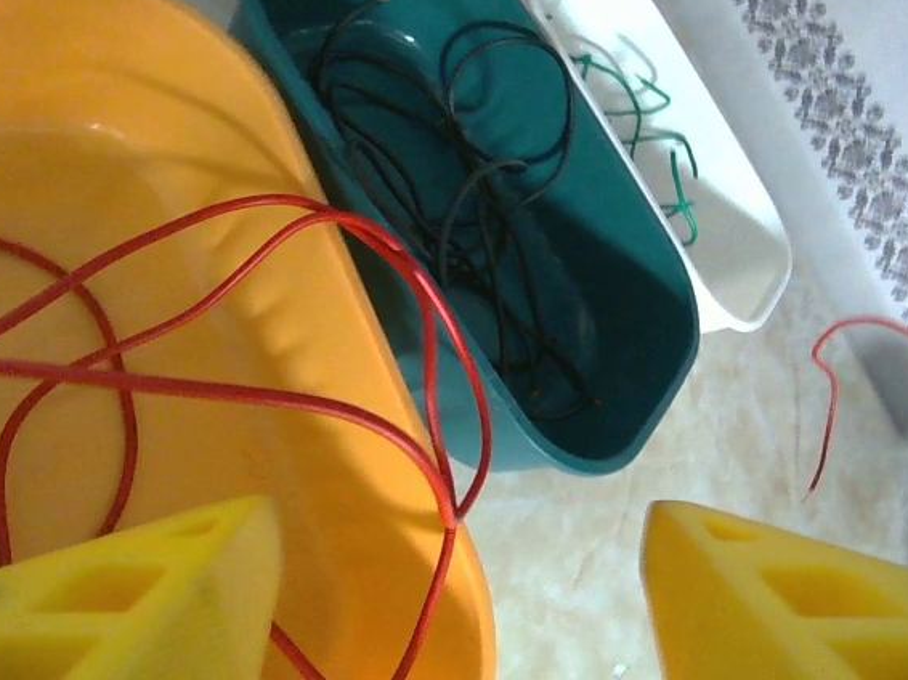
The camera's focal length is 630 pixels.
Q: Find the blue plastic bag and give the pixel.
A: This photo doesn't show any blue plastic bag.
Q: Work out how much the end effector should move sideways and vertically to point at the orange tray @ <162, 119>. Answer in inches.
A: Approximately 4.1 in left and 1.3 in up.
